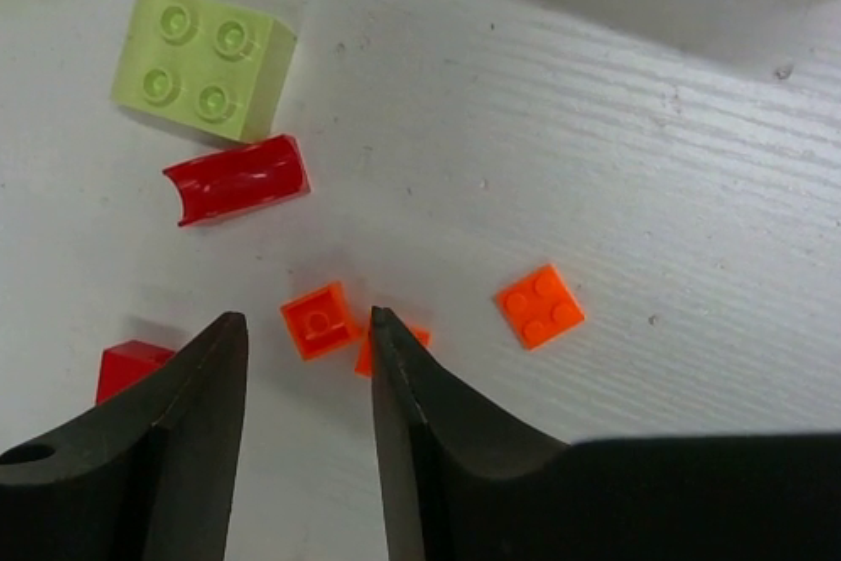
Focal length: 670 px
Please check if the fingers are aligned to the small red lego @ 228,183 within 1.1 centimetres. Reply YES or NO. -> NO
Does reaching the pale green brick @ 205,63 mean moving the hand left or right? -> left
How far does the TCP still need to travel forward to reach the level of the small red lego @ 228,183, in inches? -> 1.6
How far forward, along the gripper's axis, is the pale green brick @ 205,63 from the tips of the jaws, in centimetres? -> 6.0
